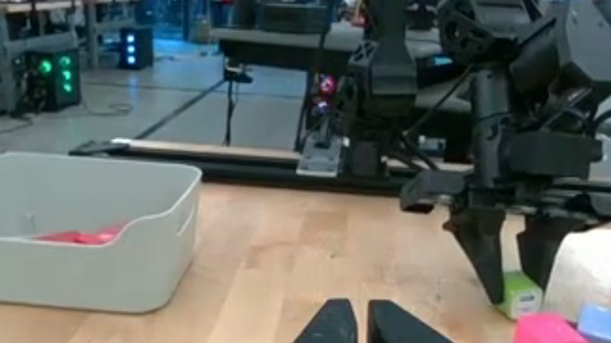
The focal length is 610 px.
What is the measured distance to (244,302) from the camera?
51.5 centimetres

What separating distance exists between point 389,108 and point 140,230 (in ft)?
1.27

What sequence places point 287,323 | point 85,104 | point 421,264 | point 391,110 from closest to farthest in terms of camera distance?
point 287,323 → point 421,264 → point 391,110 → point 85,104

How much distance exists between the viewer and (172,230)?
18.85 inches

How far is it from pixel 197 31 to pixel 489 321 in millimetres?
4414

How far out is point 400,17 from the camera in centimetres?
71.0

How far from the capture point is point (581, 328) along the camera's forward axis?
1.419 ft

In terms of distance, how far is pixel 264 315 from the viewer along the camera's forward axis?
497 mm

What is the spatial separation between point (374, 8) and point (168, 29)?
4152 mm

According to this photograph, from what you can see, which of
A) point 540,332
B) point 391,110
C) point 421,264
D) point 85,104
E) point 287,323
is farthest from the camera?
point 85,104

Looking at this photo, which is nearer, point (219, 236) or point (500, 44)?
point (500, 44)

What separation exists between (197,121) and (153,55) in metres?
1.72

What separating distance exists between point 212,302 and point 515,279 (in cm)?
26.2

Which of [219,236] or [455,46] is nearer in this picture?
[455,46]

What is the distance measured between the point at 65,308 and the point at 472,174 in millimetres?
353

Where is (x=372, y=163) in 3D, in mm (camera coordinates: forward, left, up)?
(796, -87, 10)

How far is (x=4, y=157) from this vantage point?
22.93 inches

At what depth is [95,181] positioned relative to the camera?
59.2cm

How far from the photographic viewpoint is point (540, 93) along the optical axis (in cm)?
49.7

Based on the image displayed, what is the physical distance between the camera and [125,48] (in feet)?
14.82

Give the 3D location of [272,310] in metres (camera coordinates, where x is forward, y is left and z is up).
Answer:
(0.508, 0.028, -0.117)

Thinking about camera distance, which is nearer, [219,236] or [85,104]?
[219,236]

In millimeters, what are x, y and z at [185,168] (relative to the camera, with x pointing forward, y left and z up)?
(571, 112, 2)
